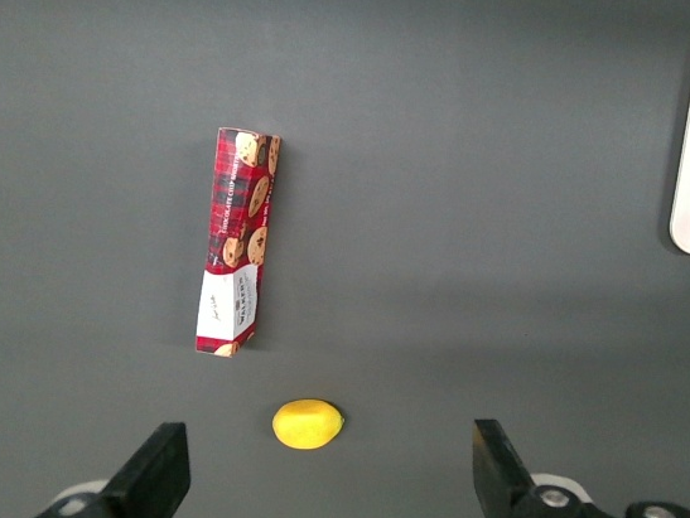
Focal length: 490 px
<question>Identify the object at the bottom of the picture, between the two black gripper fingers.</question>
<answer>It is a yellow lemon.</answer>
<question>Check which of the spot at (191, 0) and the spot at (371, 503) is farther from the camera.</question>
<answer>spot at (371, 503)</answer>
<question>The spot at (492, 401) and the box at pixel (236, 241): which is further from the camera?</question>
<answer>spot at (492, 401)</answer>
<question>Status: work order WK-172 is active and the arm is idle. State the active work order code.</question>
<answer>The active work order code is WK-172.</answer>
<question>Checking: how far is the spot at (520, 141) from my camera right now in inches?</question>
<answer>21</answer>
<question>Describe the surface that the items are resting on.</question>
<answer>The items are resting on a plain, flat grey surface.</answer>
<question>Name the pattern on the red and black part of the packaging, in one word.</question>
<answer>Plaid</answer>
